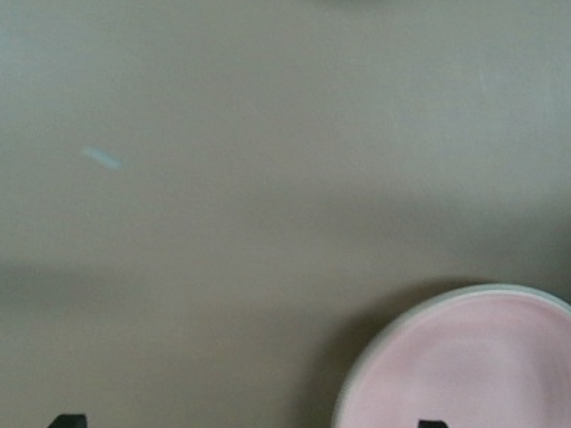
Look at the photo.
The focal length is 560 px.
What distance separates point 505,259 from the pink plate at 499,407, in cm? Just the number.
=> 10.1
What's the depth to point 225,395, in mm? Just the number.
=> 366
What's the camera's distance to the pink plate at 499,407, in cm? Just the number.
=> 37.1
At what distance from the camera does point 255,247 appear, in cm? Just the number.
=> 35.3
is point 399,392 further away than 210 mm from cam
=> Yes.
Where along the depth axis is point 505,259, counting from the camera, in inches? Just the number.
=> 14.7
